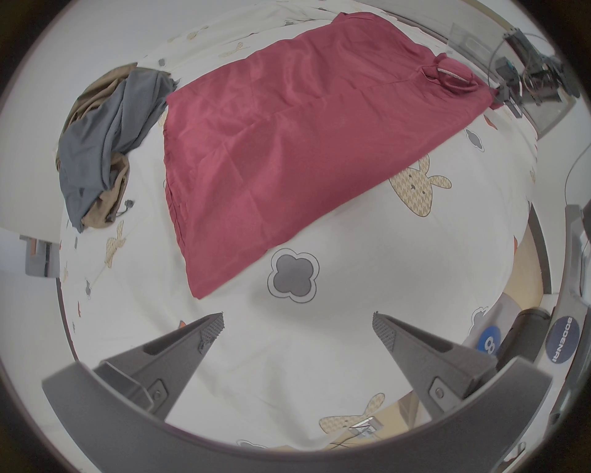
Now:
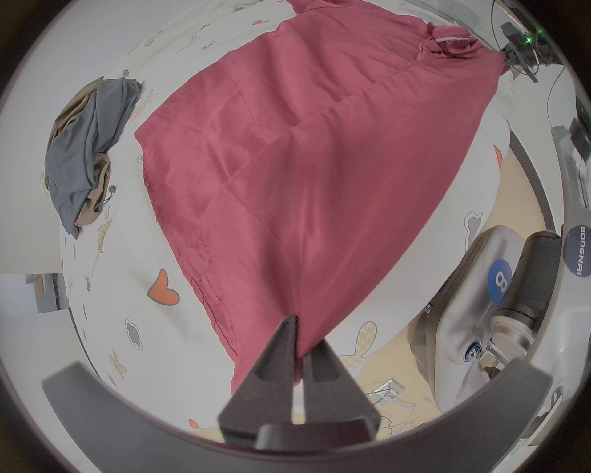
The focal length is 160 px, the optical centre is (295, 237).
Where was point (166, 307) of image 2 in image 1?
hidden
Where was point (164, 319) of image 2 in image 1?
hidden
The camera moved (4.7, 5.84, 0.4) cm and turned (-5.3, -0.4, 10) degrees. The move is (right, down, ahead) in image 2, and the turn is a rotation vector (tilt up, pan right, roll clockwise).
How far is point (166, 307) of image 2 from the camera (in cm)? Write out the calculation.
Same point in image 1: hidden, so can't triangulate
Depth ≈ 13.6 cm
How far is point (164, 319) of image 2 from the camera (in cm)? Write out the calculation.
Same point in image 1: hidden, so can't triangulate
Depth ≈ 13.6 cm
